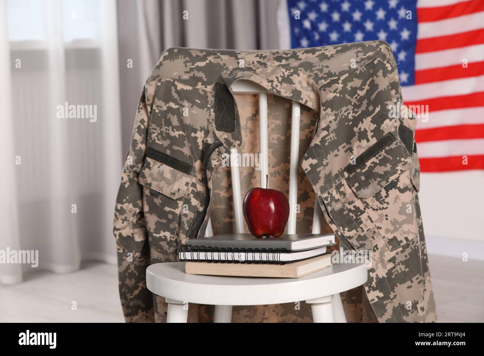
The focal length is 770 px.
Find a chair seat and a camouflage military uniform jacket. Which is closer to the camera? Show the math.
Chair seat: pixel (251, 287), depth: about 117.8 cm
Camouflage military uniform jacket: pixel (329, 169), depth: about 142.9 cm
Compare the depths: 117.8 < 142.9
Closer to the camera: chair seat
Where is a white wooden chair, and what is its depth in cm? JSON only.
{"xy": [258, 288], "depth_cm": 117.7}
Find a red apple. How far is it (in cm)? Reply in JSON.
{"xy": [266, 212], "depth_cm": 129.5}
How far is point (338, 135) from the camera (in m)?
1.441
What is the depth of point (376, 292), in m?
1.395
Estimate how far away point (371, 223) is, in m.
1.407
